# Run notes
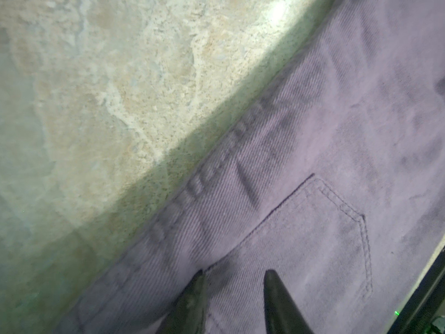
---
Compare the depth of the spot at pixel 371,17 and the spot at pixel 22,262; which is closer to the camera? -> the spot at pixel 22,262
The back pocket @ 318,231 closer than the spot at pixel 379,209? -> yep
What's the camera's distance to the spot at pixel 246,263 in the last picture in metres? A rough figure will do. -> 0.11 m
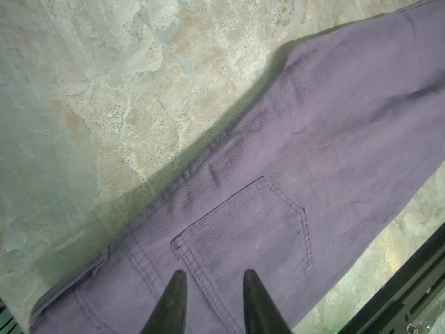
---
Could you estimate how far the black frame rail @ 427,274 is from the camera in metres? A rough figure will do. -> 0.30 m
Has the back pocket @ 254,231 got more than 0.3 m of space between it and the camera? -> nope
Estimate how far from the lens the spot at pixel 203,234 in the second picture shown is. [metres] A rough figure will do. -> 0.18 m
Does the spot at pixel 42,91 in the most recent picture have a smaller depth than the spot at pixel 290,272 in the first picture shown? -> nope
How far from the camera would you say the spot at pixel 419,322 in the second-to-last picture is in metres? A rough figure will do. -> 0.19 m
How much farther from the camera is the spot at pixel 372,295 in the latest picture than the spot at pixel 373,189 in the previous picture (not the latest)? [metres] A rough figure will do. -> 0.12 m
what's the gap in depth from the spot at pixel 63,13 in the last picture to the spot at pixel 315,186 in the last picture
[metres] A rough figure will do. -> 0.08 m
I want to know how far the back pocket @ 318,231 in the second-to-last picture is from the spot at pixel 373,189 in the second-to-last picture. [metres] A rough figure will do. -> 0.06 m
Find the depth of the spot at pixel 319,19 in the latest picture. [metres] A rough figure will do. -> 0.23 m
